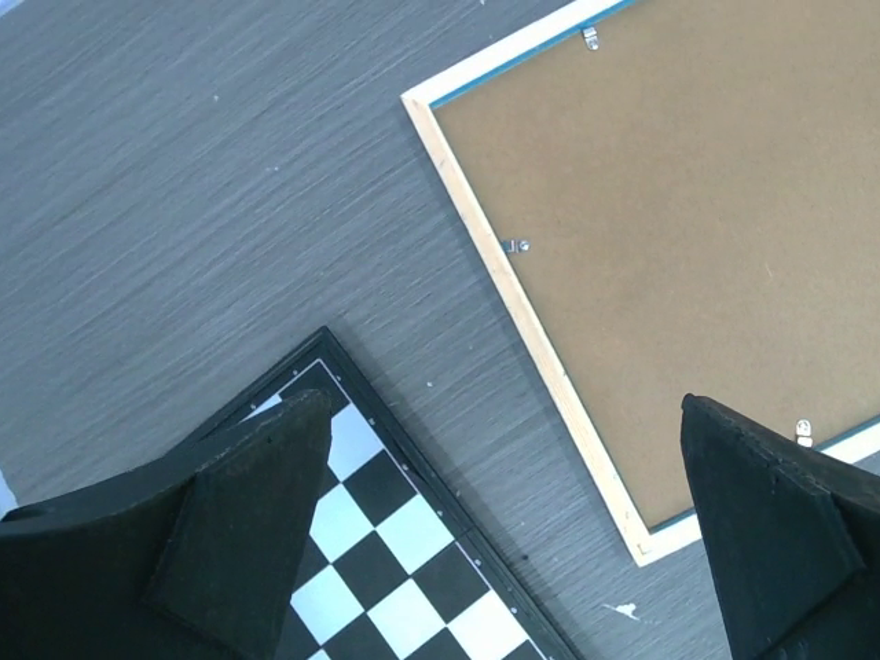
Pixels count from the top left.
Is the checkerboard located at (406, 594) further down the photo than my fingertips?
Yes.
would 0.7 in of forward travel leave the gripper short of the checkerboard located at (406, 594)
Yes.
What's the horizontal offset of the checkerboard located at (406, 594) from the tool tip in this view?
Maybe 0.063 m left.
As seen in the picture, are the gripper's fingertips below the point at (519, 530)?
No.
